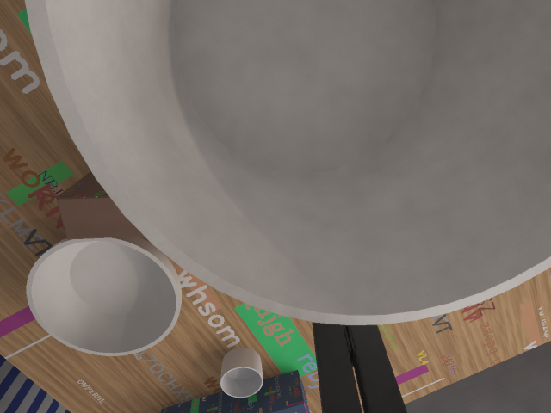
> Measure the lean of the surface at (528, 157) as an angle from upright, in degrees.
Approximately 0 deg.
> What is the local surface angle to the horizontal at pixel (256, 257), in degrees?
Approximately 90 deg.
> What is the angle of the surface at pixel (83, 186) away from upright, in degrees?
Approximately 0 deg.
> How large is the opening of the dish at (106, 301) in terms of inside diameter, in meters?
Approximately 0.10 m.
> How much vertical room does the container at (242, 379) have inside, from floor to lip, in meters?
Approximately 0.02 m.
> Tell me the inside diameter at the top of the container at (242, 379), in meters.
Approximately 0.04 m.
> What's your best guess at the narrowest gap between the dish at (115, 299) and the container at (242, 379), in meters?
Approximately 0.07 m.
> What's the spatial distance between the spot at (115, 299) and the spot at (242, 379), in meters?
Approximately 0.14 m.
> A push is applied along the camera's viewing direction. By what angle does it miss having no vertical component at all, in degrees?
Approximately 66 deg.
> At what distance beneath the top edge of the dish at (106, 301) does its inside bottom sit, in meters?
Approximately 0.03 m.
